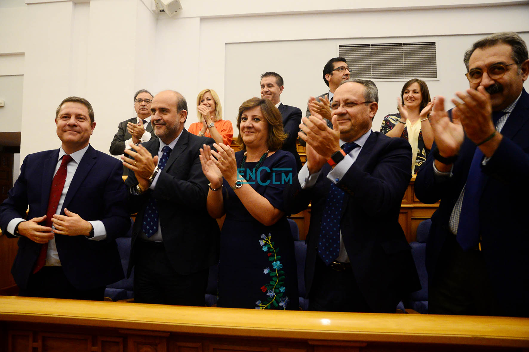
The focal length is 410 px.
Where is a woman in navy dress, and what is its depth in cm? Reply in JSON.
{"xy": [253, 212], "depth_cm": 172.0}
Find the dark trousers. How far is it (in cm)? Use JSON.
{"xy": [58, 286], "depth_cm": 180.1}
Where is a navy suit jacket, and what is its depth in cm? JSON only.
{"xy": [367, 221], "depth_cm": 157.8}
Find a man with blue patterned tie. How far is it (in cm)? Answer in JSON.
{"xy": [354, 207], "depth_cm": 159.7}
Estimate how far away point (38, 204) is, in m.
1.88
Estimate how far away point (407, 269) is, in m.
1.57
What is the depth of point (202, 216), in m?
1.92
